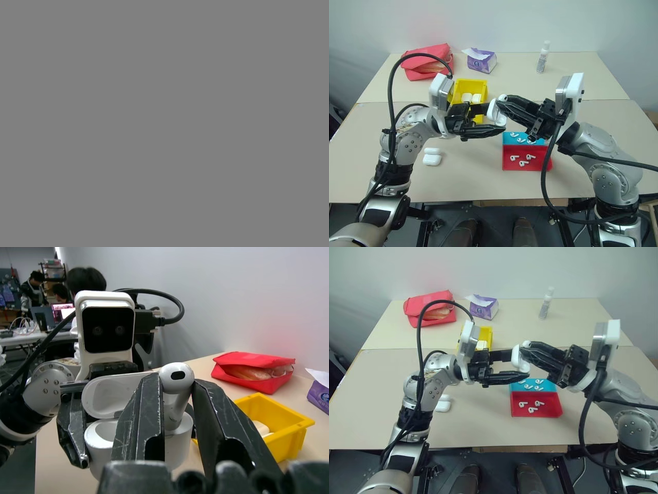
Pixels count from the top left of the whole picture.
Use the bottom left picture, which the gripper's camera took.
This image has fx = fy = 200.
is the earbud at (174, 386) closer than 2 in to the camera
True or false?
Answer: False
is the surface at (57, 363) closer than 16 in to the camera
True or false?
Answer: True
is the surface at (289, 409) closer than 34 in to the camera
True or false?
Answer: True
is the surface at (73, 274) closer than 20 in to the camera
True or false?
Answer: False
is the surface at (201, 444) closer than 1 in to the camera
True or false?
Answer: False
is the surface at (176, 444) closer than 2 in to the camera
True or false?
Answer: False
